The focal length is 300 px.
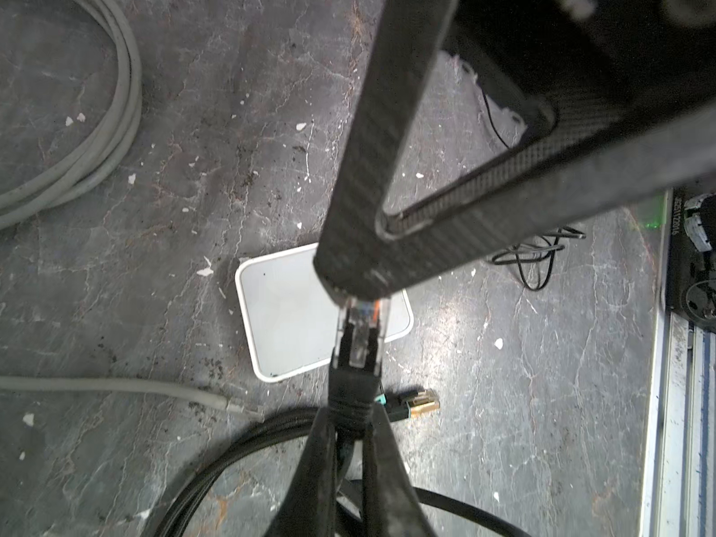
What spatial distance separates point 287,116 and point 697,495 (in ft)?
1.472

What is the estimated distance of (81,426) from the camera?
0.542ft

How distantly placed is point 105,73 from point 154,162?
0.072 metres

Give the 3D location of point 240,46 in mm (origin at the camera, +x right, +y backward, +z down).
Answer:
(-95, -232, -167)

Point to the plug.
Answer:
[359,334]

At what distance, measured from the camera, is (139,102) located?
19.9cm

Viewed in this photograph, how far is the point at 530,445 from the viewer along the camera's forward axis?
0.236 meters

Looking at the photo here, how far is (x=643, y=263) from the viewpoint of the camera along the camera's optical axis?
0.307 meters

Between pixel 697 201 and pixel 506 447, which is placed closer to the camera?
pixel 506 447

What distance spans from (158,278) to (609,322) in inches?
14.51

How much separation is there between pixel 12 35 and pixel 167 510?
0.986 feet

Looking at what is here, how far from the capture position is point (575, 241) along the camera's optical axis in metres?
0.288

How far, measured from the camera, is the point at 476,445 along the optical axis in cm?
22.5

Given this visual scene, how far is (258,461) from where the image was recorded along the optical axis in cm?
18.6

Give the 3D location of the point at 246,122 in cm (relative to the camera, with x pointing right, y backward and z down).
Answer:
(-8.5, -22.2, -10.4)

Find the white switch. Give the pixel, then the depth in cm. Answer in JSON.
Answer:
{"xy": [276, 302], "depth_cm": 18.3}

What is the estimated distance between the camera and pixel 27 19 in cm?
19.4

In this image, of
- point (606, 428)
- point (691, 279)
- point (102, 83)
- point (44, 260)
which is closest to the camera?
point (44, 260)

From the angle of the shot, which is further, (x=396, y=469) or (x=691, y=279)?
(x=691, y=279)
